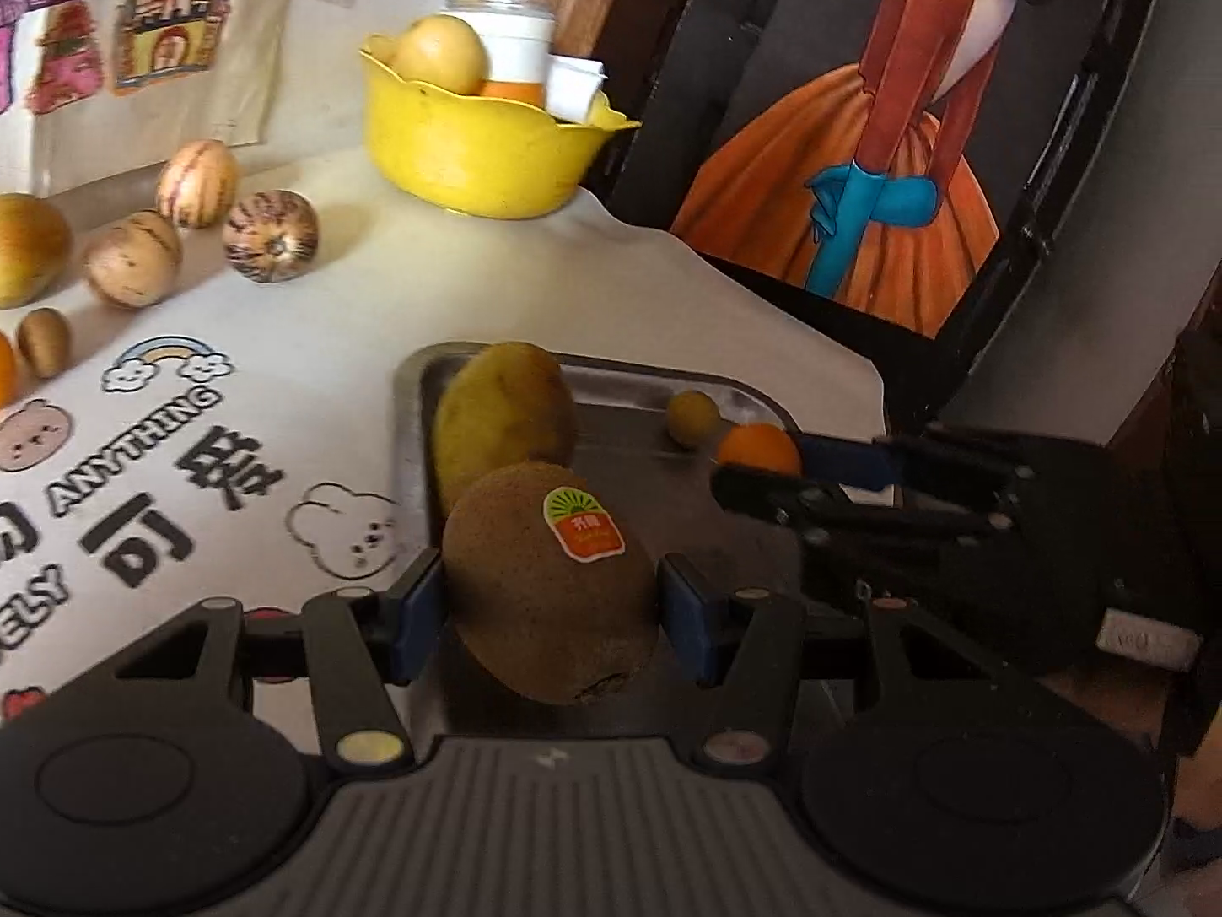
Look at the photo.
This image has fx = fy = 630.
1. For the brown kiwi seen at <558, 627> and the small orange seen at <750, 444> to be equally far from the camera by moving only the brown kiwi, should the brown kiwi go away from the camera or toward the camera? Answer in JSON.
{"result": "away from the camera"}
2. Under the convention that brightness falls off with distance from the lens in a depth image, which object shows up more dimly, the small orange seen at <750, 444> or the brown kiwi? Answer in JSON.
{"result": "the small orange"}
